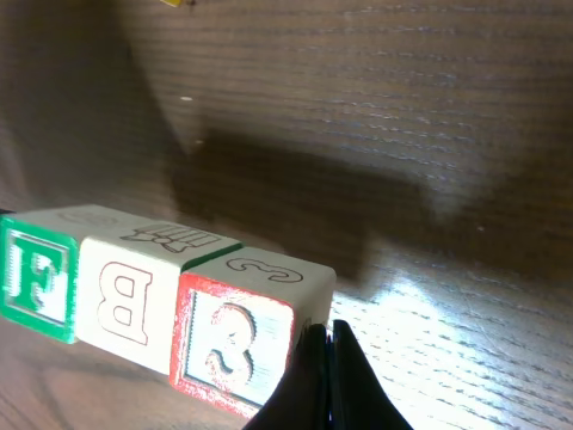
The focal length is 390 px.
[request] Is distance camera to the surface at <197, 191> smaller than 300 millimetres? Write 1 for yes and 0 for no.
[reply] 1
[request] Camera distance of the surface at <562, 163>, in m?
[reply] 0.094 metres
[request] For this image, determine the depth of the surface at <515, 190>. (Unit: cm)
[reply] 10.1 centimetres
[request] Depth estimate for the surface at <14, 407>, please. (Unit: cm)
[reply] 25.9 centimetres
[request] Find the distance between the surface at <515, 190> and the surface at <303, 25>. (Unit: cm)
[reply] 8.4 centimetres
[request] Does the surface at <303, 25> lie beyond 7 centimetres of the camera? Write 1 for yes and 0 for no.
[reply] 1
